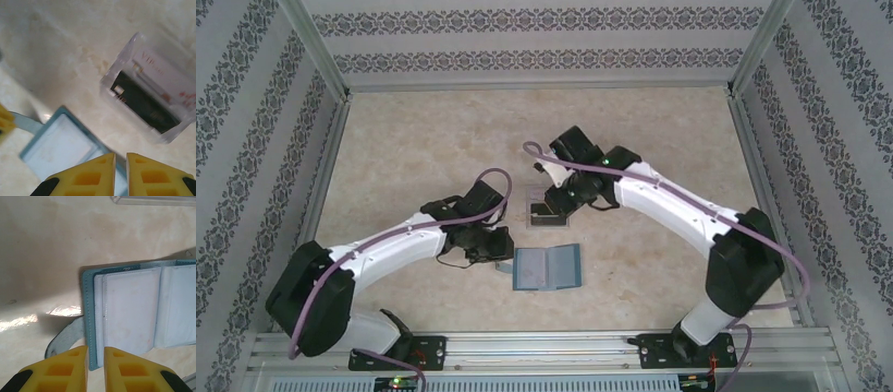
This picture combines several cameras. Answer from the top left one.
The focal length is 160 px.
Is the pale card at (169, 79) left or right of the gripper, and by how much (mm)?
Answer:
Right by 50 mm
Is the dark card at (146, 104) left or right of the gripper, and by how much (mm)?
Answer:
Right by 30 mm
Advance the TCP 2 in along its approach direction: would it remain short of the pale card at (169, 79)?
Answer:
Yep
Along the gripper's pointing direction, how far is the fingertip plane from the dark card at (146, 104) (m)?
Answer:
0.092 m
